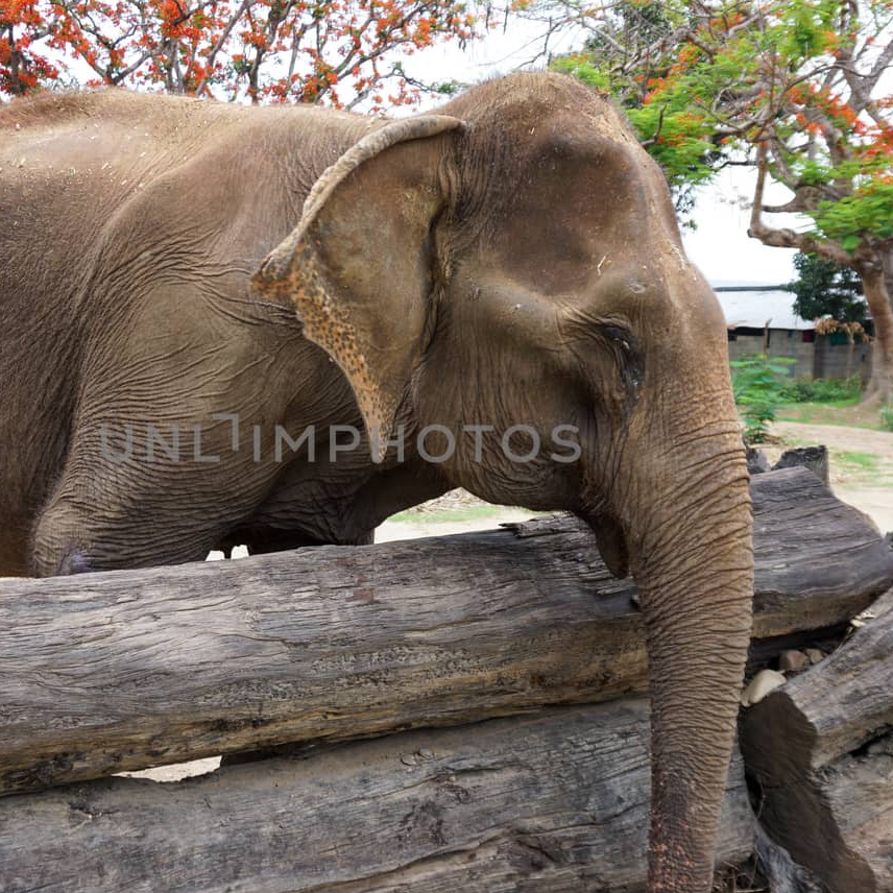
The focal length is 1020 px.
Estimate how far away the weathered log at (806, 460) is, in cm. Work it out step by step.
Edge pixels: (774, 465), (829, 480)
Real span ~ 19.0 cm
Span in the image = sqrt((829 - 774)**2 + (480 - 465)**2) = 57 px
Distance = focal length * real span / span in the image = 1020 * 19.0 / 57 = 340.0 cm
